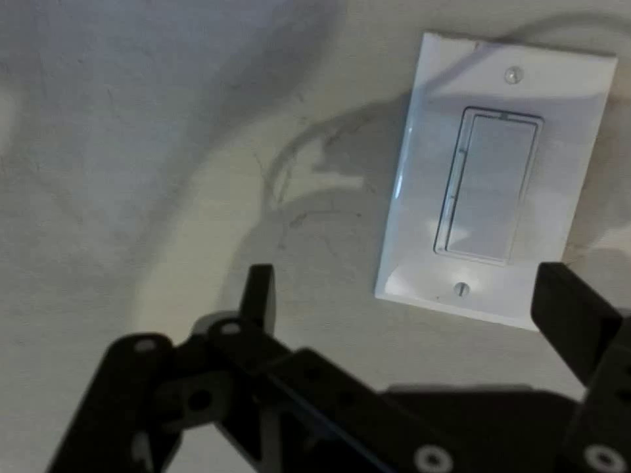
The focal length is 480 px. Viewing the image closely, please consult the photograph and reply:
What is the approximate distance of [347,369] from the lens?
0.25m

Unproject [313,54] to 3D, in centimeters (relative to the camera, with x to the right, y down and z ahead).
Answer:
(-0.1, -8.2, 21.8)

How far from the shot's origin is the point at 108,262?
260mm

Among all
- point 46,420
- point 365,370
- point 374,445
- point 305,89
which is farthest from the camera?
point 46,420

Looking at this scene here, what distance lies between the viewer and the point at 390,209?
0.742 ft

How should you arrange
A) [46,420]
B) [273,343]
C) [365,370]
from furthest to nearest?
1. [46,420]
2. [365,370]
3. [273,343]

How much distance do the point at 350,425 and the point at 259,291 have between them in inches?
2.46

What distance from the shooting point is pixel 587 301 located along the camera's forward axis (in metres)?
0.13

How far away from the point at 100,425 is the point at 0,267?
233 millimetres

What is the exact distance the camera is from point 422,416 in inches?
3.49

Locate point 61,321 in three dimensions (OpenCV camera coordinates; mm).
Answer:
(-143, 48, 273)

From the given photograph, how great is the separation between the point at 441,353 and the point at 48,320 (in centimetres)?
21.7

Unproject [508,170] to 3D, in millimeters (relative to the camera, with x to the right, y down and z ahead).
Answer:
(84, -29, 209)

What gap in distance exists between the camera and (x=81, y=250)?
10.25 inches

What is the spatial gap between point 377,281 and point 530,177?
83 millimetres

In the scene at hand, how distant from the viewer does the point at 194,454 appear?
278 millimetres

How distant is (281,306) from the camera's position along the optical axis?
9.79 inches

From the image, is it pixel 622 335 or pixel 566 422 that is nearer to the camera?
pixel 566 422

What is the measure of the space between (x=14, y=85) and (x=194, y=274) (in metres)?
0.13

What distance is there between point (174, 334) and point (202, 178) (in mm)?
88

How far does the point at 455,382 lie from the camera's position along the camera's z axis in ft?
0.79

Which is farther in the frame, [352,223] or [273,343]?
[352,223]
